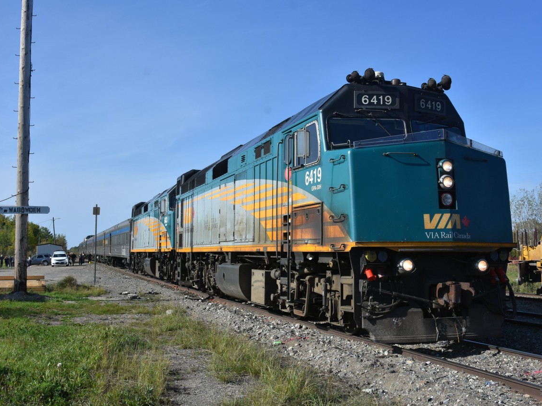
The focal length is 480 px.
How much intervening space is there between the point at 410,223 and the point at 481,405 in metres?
2.78

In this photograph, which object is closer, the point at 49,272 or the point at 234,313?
the point at 234,313

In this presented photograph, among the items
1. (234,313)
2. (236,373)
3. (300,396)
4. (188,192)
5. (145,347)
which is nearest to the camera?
(300,396)

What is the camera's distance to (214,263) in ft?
48.7

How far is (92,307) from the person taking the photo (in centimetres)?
1281

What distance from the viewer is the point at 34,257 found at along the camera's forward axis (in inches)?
2153

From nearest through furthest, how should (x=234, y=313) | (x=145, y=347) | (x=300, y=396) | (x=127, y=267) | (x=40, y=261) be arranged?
(x=300, y=396)
(x=145, y=347)
(x=234, y=313)
(x=127, y=267)
(x=40, y=261)

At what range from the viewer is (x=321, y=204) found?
7.80 meters

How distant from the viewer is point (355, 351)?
726 centimetres

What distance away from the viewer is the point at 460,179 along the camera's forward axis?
7233 mm

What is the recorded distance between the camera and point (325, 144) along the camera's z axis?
7815 millimetres

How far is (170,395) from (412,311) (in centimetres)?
364

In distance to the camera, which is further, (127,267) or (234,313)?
(127,267)

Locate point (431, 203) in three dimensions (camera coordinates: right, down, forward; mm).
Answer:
(2356, 14, 7048)

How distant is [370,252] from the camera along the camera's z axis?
22.6 feet

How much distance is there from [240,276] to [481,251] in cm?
572

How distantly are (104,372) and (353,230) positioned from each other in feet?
12.2

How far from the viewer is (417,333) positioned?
690 cm

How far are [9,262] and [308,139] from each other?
2016 inches

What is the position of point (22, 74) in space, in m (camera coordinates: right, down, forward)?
(-7.86, -4.07, 15.33)

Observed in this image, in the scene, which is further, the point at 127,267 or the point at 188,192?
the point at 127,267

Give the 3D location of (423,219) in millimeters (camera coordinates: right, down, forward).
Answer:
(2211, 235, 6987)

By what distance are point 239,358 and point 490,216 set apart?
4360 mm
